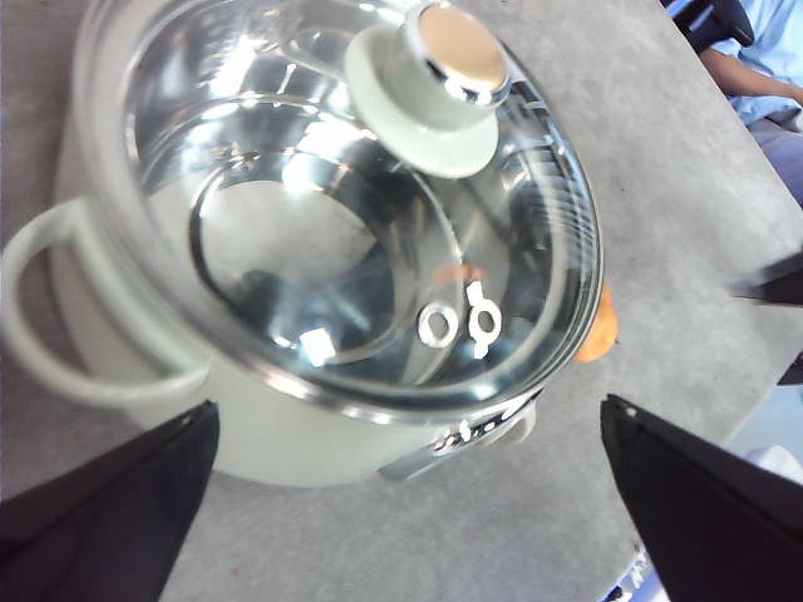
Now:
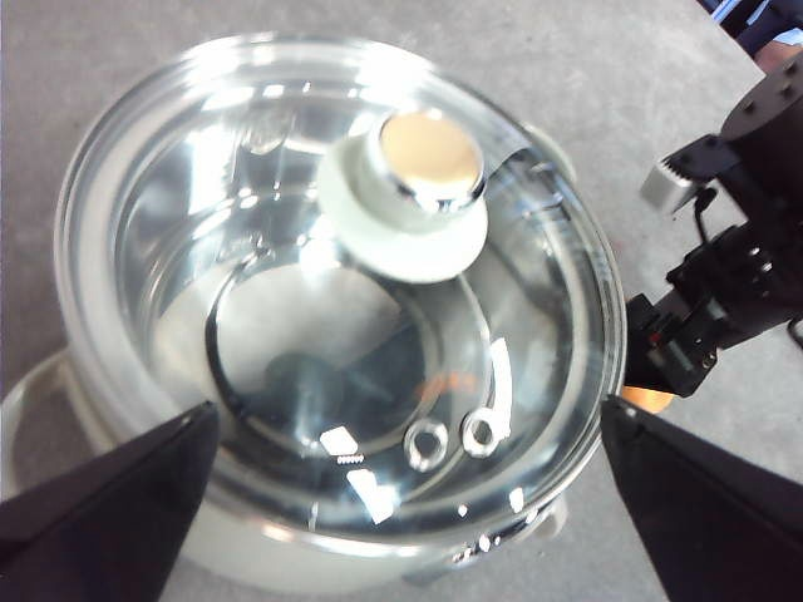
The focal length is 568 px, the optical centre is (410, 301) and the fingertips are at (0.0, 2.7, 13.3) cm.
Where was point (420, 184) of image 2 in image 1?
[452, 72]
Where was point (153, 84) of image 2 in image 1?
out of view
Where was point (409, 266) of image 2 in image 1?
[426, 156]
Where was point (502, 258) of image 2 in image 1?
[477, 198]
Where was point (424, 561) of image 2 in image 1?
[404, 450]
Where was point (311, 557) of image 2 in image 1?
[316, 422]
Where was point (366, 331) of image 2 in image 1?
[342, 250]
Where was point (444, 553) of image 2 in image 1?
[427, 441]
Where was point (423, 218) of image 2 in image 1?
[448, 109]
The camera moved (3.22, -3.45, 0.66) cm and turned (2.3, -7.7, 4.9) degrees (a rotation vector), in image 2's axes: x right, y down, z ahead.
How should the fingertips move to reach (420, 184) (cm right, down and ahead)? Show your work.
In image 1: (452, 72)
Lens distortion: small
Corrected for the turn = (452, 72) rotated by (-2.3, 7.7, -4.9) degrees = (510, 89)
Shift in y = 89 - 184 = -95 px
Pixels from centre = 89 - 301 = -212 px
Depth = (focal length × move down - pixels from centre × move ahead) / shift = (568 × (-3.45) - (-212) × 0.66) / (-95) = (-1959.6 - (-139.92)) / (-95) = -1819.68 / (-95) = 19.2 cm
Right of the camera = (x - centre x) × depth / focal length = (420 - 410) × 19.2 / 568 = 0.3 cm
Down from the camera = (y - centre y) × depth / focal length = (184 - 301) × 19.2 / 568 = -4.0 cm
From the fingertips = (right, down, depth) - fingertips = (0.3, -4.0, 19.2) - (0.0, 2.7, 13.3) = (0.3, -6.7, 5.9) cm
Between the fingers? no
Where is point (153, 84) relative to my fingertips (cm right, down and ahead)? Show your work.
In image 1: out of view, so can't triangulate
Depth by eye ≈ 24.1 cm
Right of the camera = (x - centre x) × depth / focal length = (153 - 410) × 24.1 / 568 = -10.9 cm
Down from the camera = (y - centre y) × depth / focal length = (84 - 301) × 24.1 / 568 = -9.2 cm
From the fingertips = (right, down, depth) - fingertips = (-10.9, -9.2, 24.1) - (0.0, 2.7, 13.3) = (-10.9, -11.9, 10.8) cm
Between the fingers? no
